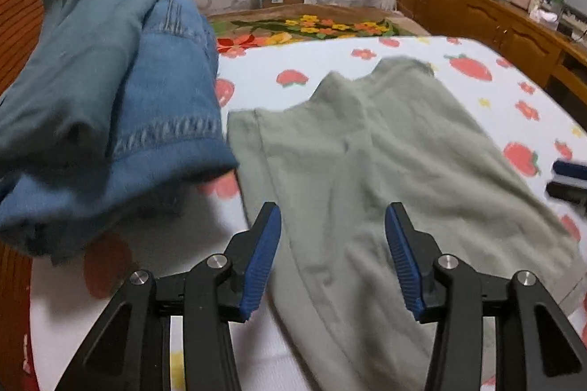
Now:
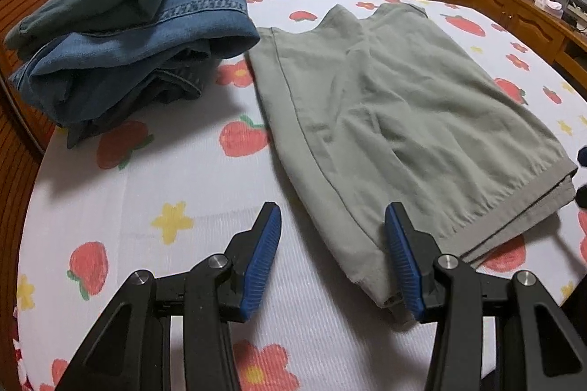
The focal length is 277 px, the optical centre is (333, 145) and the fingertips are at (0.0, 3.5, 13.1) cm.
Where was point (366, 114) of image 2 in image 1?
[371, 241]
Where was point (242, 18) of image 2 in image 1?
[213, 145]
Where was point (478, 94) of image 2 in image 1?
[492, 190]
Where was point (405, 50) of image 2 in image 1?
[409, 128]
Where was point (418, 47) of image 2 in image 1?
[424, 123]
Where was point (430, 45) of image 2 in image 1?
[438, 120]
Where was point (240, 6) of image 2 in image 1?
[209, 125]
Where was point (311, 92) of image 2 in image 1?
[305, 215]
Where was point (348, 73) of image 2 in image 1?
[347, 179]
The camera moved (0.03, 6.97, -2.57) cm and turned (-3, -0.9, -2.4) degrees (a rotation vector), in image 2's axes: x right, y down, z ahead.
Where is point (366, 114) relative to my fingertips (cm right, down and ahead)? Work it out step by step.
In image 1: (371, 241)
Lens distortion: small
Corrected for the turn = (371, 241) rotated by (3, 0.9, 2.4) degrees = (371, 227)
Shift in y = 227 − 114 = 113 px
Pixels from centre = 227 − 145 = 82 px
Depth = (focal length × move down − pixels from centre × move ahead) / shift = (277 × 6.97 − 82 × (-2.57)) / 113 = (1930.69 − (-210.74)) / 113 = 2141.43 / 113 = 19.0 cm
Right of the camera = (x − centre x) × depth / focal length = (366 − 333) × 19.0 / 277 = 2.3 cm
Down from the camera = (y − centre y) × depth / focal length = (114 − 145) × 19.0 / 277 = -2.1 cm
Offset = (right, down, depth) − fingertips = (2.3, -2.1, 19.0) − (0.0, 3.5, 13.1) = (2.3, -5.6, 5.9) cm
Is that point where the fingertips would close? no
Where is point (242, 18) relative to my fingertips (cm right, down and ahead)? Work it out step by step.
In image 1: (213, 145)
Lens distortion: too large to triangulate
Depth ≈ 15.2 cm
Right of the camera ≈ -5.6 cm
Down from the camera ≈ -7.8 cm
Offset = (right, down, depth) − fingertips = (-5.6, -7.8, 15.2) − (0.0, 3.5, 13.1) = (-5.6, -11.3, 2.1) cm
Is that point where the fingertips would close? no
